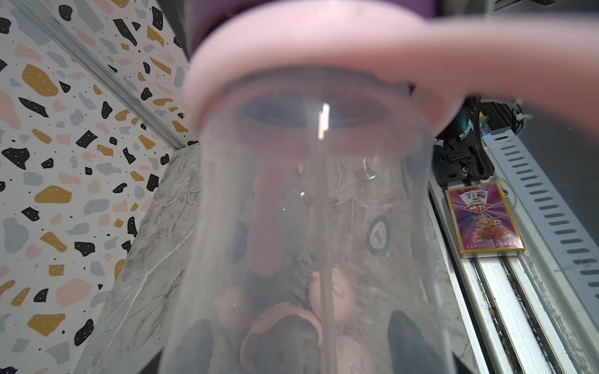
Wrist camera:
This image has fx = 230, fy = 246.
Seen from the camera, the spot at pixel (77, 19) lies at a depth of 55 cm.
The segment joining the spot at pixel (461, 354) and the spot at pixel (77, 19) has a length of 95 cm.
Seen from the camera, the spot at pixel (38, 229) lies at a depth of 47 cm.
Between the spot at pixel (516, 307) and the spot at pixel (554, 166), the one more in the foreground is the spot at pixel (516, 307).
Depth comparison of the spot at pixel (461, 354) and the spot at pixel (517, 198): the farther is the spot at pixel (517, 198).
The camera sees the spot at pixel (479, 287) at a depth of 28 cm.
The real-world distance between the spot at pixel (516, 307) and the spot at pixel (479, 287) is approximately 4 cm.
